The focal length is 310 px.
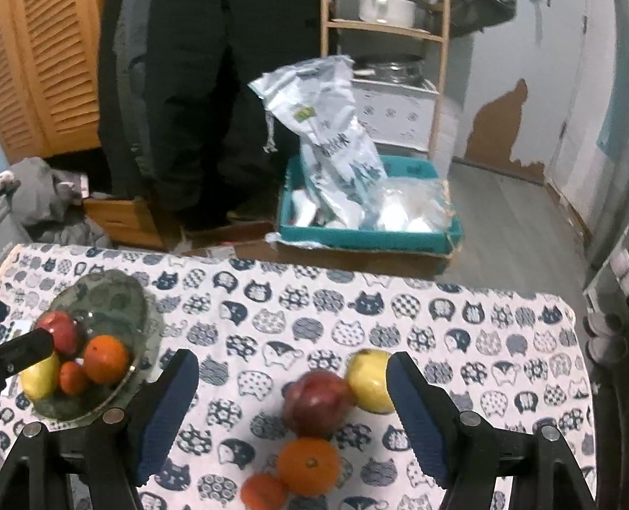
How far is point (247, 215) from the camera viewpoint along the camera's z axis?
952mm

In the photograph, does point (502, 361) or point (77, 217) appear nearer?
point (502, 361)

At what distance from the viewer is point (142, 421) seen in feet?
0.218

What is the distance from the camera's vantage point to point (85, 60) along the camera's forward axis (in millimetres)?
503

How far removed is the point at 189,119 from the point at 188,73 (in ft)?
0.328

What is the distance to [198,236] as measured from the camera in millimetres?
887

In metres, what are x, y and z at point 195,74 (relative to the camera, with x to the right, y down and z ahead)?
(-0.218, -0.353, 0.482)

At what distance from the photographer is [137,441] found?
6.0cm

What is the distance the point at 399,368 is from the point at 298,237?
0.474 m

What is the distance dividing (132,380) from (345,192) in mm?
507

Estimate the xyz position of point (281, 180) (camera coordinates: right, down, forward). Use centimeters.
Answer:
(-7.4, -17.3, 69.8)

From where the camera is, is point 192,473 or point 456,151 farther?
point 456,151

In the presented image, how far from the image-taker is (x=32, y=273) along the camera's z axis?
439 millimetres

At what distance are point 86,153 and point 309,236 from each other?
966 millimetres

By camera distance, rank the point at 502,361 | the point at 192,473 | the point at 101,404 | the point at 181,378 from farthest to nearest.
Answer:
the point at 502,361, the point at 101,404, the point at 192,473, the point at 181,378

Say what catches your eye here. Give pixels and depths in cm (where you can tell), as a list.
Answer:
- bench (479, 334): 38.1 cm
- glass plate (116, 294)

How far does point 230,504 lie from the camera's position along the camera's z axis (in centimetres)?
22.8

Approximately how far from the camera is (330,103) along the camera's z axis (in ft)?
1.901
